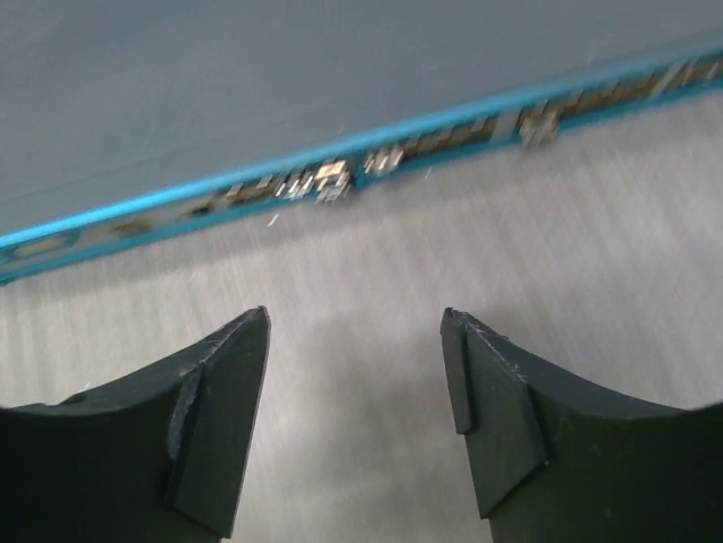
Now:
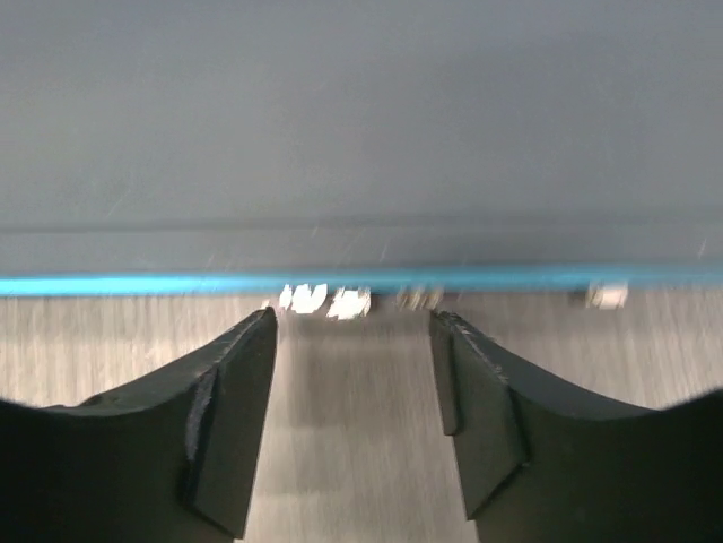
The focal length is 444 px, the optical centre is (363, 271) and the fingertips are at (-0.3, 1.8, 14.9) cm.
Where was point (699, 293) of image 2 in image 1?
[631, 122]
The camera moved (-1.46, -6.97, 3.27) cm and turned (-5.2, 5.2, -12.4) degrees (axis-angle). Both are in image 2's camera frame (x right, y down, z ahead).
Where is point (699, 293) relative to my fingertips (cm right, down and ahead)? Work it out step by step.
In image 1: (631, 122)
Lens distortion: small
Corrected for the turn = (631, 122) rotated by (5.2, -5.2, 12.4) degrees = (614, 141)
Disparity in y = 141 - 293 = -152 px
Pixels from centre = 141 - 271 = -130 px
Depth = (focal length × move down - pixels from centre × move ahead) / disparity = (444 × (-6.97) - (-130) × 3.27) / (-152) = (-3094.68 - (-425.1)) / (-152) = -2669.58 / (-152) = 17.6 cm
Right of the camera ≈ 13.6 cm
Down from the camera ≈ 0.9 cm
Offset = (right, down, depth) - fingertips = (13.6, 0.9, 17.6) - (-0.3, 1.8, 14.9) = (13.9, -0.9, 2.7) cm
Between the fingers? no
